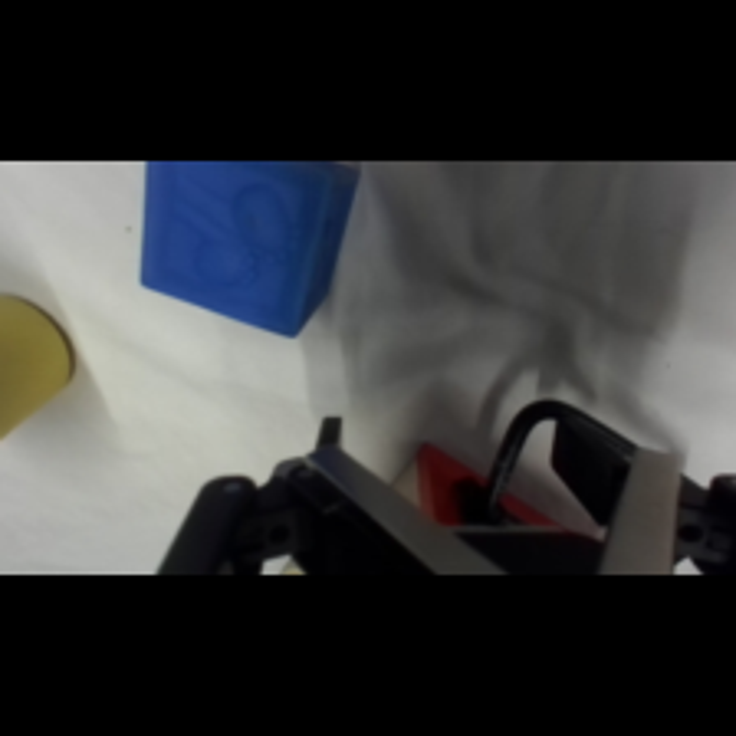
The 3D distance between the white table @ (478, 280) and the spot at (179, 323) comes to 14.1 centimeters.
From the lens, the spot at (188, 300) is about 13.3 centimeters away.
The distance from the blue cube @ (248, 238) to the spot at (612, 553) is 12.1 centimeters.
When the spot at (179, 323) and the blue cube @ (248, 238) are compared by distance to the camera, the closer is the blue cube @ (248, 238).
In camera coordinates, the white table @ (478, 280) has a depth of 16.8 centimeters.
